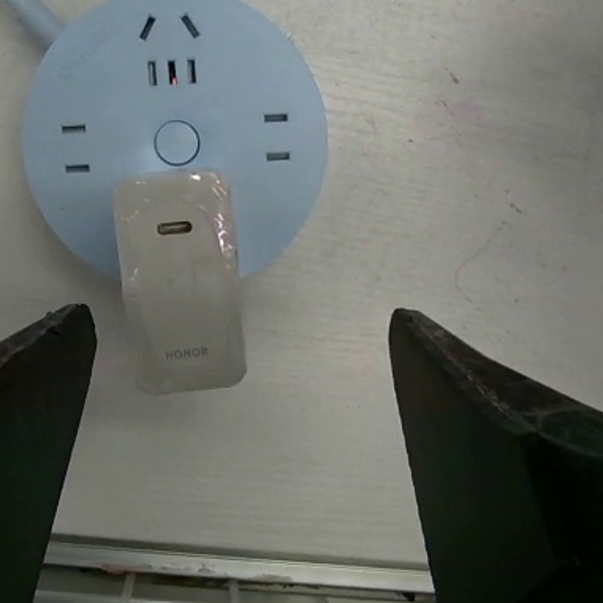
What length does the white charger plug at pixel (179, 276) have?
5.5cm
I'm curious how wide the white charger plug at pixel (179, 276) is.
2.8cm
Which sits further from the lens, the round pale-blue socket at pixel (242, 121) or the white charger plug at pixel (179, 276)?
the round pale-blue socket
